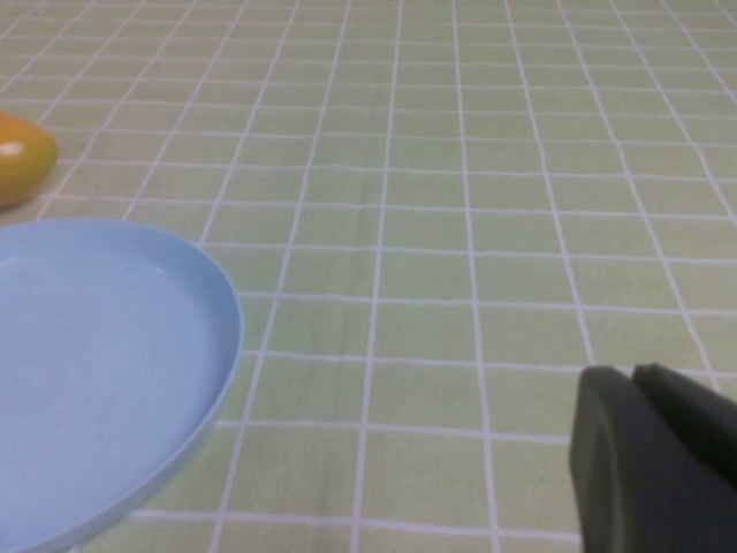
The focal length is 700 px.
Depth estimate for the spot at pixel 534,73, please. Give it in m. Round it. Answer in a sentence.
The distance from the camera to the spot at pixel 534,73 is 0.56 meters.
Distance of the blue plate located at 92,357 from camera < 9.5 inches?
No
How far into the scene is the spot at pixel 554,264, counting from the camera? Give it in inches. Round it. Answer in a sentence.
Looking through the camera, the spot at pixel 554,264 is about 15 inches away.
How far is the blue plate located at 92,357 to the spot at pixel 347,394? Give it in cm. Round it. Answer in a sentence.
The direct distance between the blue plate located at 92,357 and the spot at pixel 347,394 works out to 12 centimeters.
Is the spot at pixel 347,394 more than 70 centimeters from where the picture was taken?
No
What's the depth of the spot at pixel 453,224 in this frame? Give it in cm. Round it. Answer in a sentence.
From where the picture was taken, the spot at pixel 453,224 is about 40 centimeters away.
